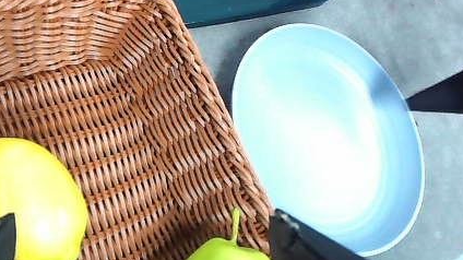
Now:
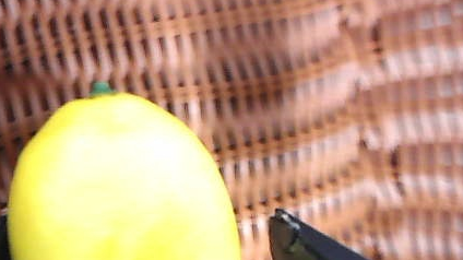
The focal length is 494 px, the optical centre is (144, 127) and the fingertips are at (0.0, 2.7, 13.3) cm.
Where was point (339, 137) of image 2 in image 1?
[142, 150]
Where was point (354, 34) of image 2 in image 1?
[135, 103]
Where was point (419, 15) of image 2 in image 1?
[156, 88]
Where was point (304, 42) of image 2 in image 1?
[114, 109]
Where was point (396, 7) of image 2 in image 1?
[147, 87]
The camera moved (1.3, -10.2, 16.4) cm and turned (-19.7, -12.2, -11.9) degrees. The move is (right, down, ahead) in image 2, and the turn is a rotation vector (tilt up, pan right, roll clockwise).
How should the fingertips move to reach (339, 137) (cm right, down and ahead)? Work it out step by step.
Match in image 1: (142, 150)
Lens distortion: small
With the camera's turn undone = (142, 150) rotated by (19.7, 12.2, 11.9) degrees = (265, -15)
Shift in y = -15 - 137 = -152 px
Pixels from centre = -15 - 127 = -142 px
Depth = (focal length · move down - pixels from centre · move ahead) / shift = (494 · (-10.2) - (-142) · 16.4) / (-152) = (-5038.8 - (-2328.8)) / (-152) = -2710 / (-152) = 17.8 cm
Right of the camera = (x - centre x) · depth / focal length = (339 - 144) · 17.8 / 494 = 7.0 cm
Down from the camera = (y - centre y) · depth / focal length = (137 - 127) · 17.8 / 494 = 0.4 cm
From the fingertips = (right, down, depth) - fingertips = (7.0, 0.4, 17.8) - (0.0, 2.7, 13.3) = (7.0, -2.3, 4.5) cm
Would closing now pinch that exact spot? no
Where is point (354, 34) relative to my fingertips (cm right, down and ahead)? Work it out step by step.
Match in image 1: (135, 103)
Lens distortion: small
With the camera's turn undone = (135, 103) rotated by (19.7, 12.2, 11.9) degrees = (270, -69)
Shift in y = -69 - 34 = -103 px
Pixels from centre = -69 - 127 = -196 px
Depth = (focal length · move down - pixels from centre · move ahead) / shift = (494 · (-10.2) - (-196) · 16.4) / (-103) = (-5038.8 - (-3214.4)) / (-103) = -1824.4 / (-103) = 17.7 cm
Right of the camera = (x - centre x) · depth / focal length = (354 - 144) · 17.7 / 494 = 7.5 cm
Down from the camera = (y - centre y) · depth / focal length = (34 - 127) · 17.7 / 494 = -3.3 cm
From the fingertips = (right, down, depth) - fingertips = (7.5, -3.3, 17.7) - (0.0, 2.7, 13.3) = (7.5, -6.0, 4.4) cm
Would closing now pinch that exact spot? no
